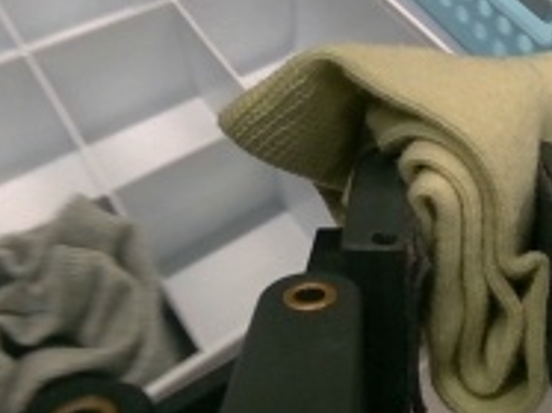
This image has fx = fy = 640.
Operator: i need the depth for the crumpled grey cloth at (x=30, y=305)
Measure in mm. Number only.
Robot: 197
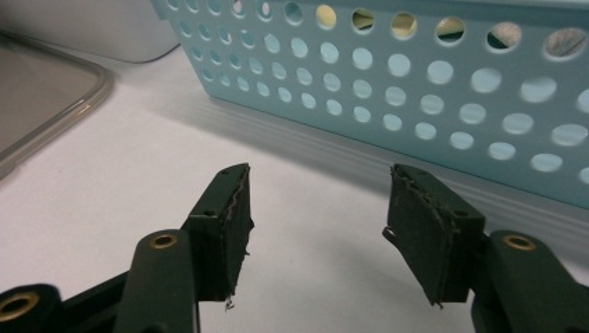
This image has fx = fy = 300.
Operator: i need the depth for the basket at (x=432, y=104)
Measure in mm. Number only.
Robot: 121
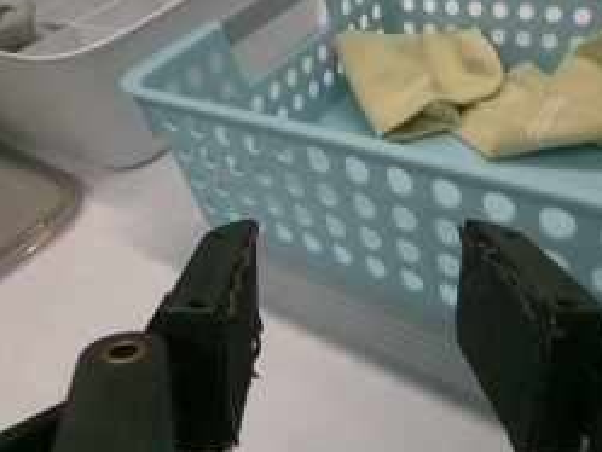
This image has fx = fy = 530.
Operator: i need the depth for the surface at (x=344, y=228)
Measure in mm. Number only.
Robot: 191
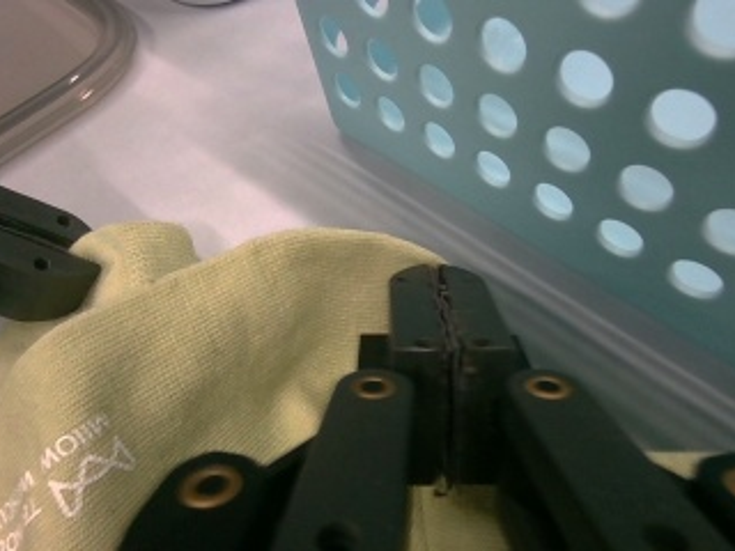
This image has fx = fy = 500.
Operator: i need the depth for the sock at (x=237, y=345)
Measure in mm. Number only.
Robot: 82
